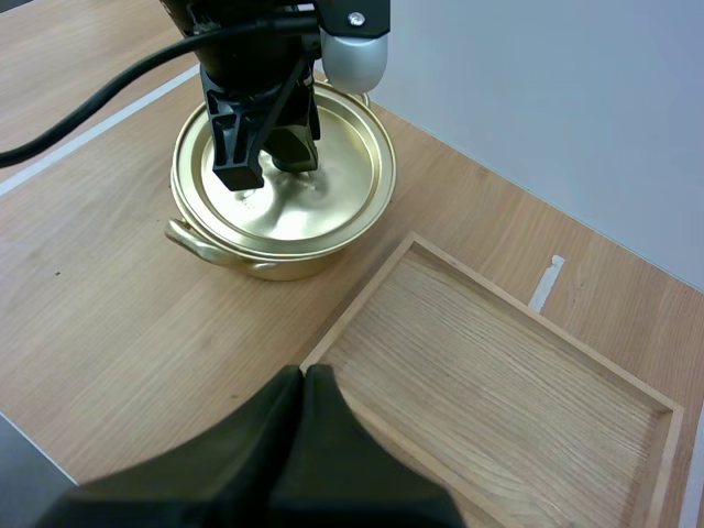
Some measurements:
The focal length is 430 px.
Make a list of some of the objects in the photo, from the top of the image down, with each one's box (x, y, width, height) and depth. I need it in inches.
gold pot: [165, 219, 175, 61], 10.5 in
wooden tray: [302, 235, 380, 293], 12.7 in

